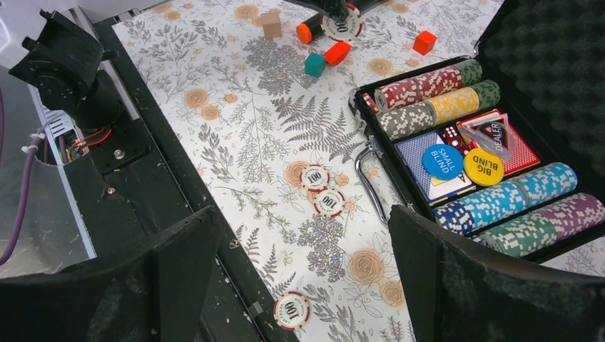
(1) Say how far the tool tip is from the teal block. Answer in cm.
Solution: 39.2 centimetres
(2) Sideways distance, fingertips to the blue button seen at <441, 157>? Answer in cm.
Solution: 17.3 centimetres right
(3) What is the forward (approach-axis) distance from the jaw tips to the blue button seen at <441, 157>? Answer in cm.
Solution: 18.4 centimetres
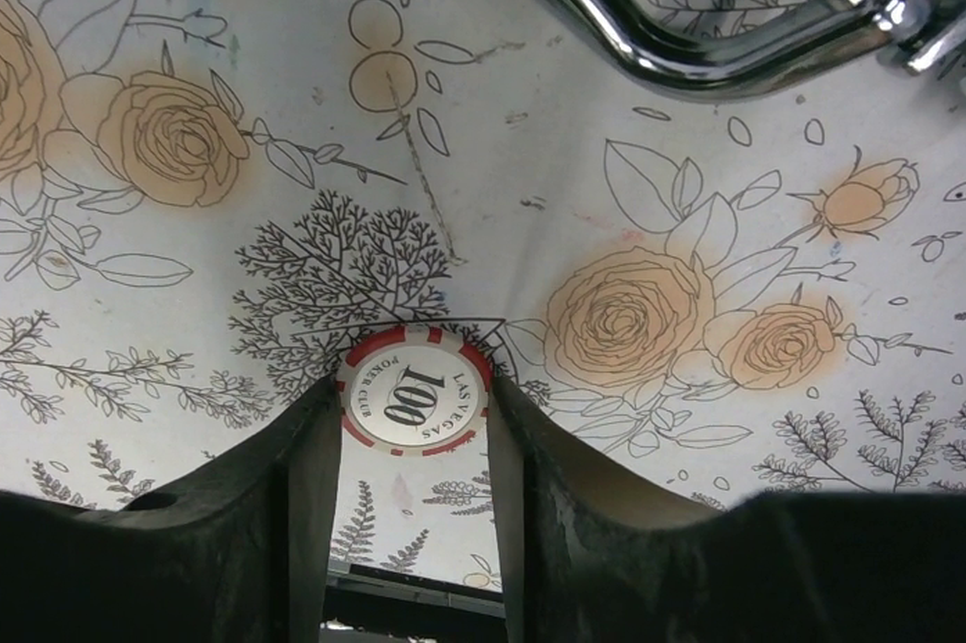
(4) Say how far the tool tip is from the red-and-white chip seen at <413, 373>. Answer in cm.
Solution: 1.1 centimetres
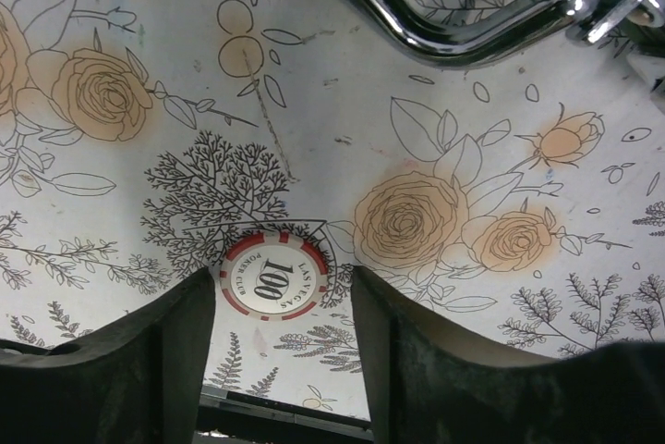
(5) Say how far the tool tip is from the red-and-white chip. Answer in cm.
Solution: 0.4 centimetres
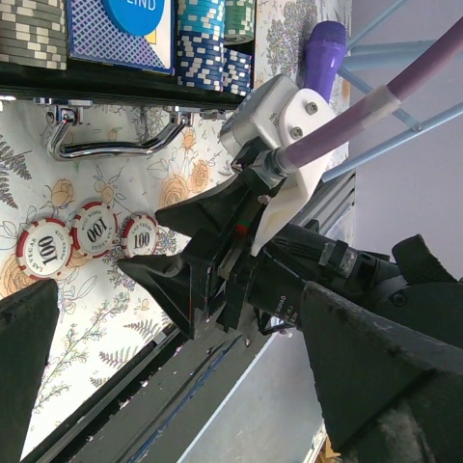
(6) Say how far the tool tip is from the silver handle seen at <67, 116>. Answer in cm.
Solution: 12.4 centimetres
